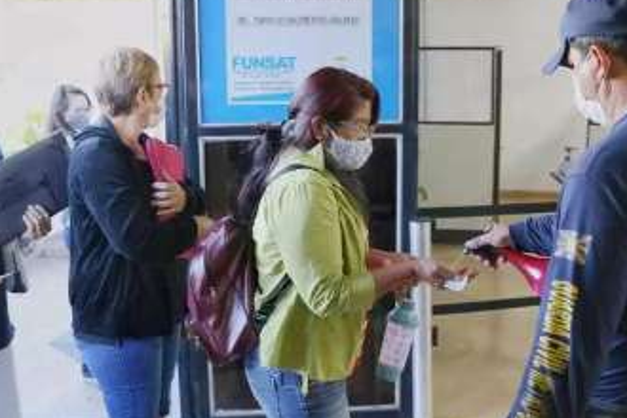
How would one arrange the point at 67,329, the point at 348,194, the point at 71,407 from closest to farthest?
the point at 348,194 → the point at 71,407 → the point at 67,329

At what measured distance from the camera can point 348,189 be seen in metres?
1.99

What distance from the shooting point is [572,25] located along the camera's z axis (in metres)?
1.38

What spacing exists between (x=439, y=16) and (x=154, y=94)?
7373mm

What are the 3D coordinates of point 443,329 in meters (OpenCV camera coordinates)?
(0.77, 0.72, 4.76)

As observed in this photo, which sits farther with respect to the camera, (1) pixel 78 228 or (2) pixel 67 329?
(2) pixel 67 329

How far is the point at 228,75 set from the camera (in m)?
3.13

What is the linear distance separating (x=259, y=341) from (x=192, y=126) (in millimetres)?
1369

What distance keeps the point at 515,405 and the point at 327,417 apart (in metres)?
0.74

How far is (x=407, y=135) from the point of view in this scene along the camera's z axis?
3178 millimetres

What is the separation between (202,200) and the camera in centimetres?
246

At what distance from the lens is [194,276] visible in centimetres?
204

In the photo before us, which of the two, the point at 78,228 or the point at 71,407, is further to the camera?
the point at 71,407

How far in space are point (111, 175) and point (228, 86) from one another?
1125 mm

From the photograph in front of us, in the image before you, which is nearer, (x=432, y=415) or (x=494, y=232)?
(x=494, y=232)

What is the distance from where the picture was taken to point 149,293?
221 cm

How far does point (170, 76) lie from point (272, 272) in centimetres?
145

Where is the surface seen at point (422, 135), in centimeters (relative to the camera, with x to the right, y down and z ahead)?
(83, -55, 612)

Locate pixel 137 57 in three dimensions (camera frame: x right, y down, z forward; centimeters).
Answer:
(-47, -40, 221)

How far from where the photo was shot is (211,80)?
10.3 ft

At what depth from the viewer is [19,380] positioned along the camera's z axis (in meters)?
4.18

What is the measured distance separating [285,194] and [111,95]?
2.11ft

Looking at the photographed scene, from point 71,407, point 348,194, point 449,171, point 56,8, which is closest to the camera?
point 348,194
